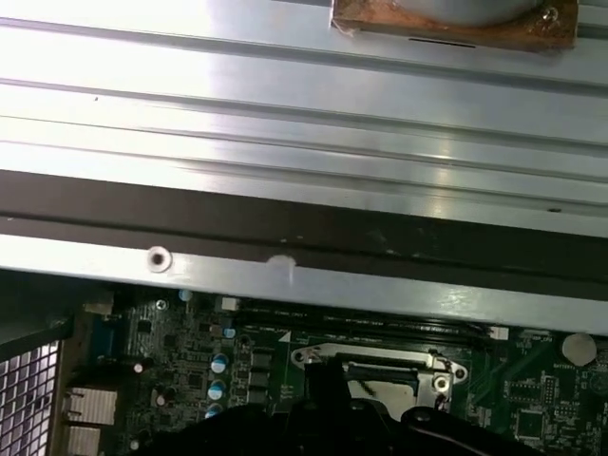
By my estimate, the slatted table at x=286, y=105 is 9.7 inches from the camera.
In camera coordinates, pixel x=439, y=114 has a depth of 9.8 inches.
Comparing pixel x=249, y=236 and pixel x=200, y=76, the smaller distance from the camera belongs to pixel x=249, y=236.
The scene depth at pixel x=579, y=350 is 8.4 inches.
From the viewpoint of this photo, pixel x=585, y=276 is 2.7 inches away.
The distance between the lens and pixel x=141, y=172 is 9.7 inches.
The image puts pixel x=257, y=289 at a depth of 2.8 inches.
